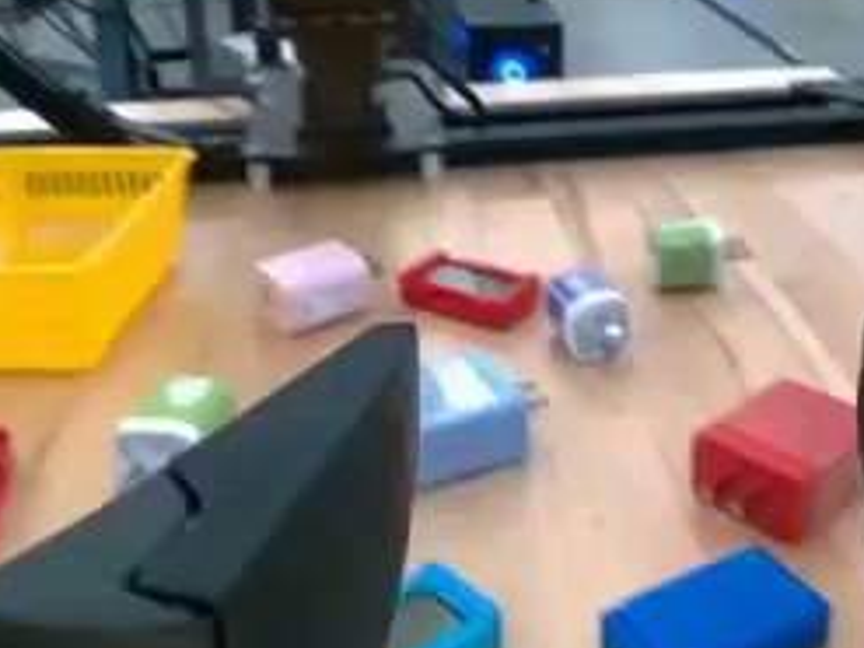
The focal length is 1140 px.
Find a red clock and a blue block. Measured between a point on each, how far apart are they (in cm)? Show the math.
Red clock: pixel (473, 292), depth ≈ 55.0 cm
Blue block: pixel (732, 618), depth ≈ 33.4 cm
Offset across the image ≈ 11.6 cm
Depth offset = 55.0 - 33.4 = 21.6 cm
Distance = √(offset across the image² + depth offset²) = √(11.6² + 21.6²) = 24.5 cm
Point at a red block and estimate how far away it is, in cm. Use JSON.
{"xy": [778, 450], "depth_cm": 39.4}
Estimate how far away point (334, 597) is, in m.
0.078
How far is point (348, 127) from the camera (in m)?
0.726
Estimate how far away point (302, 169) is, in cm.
71.4
